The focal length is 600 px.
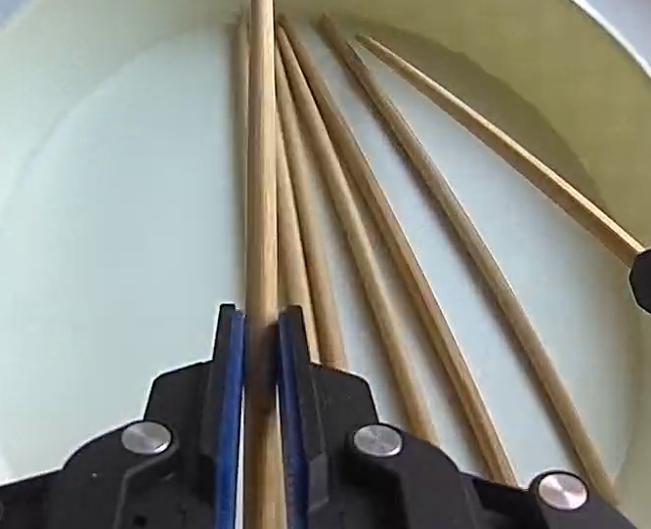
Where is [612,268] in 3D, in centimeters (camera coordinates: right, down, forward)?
(12.8, 0.5, 24.7)

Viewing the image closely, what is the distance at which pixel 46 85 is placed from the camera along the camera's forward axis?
0.597 ft

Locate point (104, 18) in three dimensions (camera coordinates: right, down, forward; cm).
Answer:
(-7.7, -8.5, 18.7)

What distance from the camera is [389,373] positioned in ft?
0.678

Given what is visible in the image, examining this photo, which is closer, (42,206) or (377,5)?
(42,206)

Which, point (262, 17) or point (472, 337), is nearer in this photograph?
point (262, 17)

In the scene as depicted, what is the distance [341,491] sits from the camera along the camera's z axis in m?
0.078

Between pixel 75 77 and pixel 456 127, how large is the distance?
0.156 meters

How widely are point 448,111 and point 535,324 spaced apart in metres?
0.096

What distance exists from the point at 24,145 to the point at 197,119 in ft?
0.216

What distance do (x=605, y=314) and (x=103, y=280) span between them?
0.202 meters

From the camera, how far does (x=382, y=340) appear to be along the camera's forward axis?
0.688 feet

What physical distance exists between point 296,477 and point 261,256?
0.193ft

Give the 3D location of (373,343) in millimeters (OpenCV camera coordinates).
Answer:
(17, 28, 209)

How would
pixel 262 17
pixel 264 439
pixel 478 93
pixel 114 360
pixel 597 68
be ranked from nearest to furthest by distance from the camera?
pixel 264 439
pixel 262 17
pixel 114 360
pixel 597 68
pixel 478 93

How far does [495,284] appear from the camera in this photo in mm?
225

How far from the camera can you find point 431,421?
203mm

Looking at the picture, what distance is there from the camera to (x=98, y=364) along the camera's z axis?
18.3 centimetres

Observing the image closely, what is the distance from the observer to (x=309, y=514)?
7.3 cm

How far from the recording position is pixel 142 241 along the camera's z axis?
19.9cm

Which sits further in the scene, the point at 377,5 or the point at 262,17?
the point at 377,5

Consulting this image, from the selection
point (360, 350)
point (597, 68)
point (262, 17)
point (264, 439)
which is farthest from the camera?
point (597, 68)

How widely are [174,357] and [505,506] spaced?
136mm
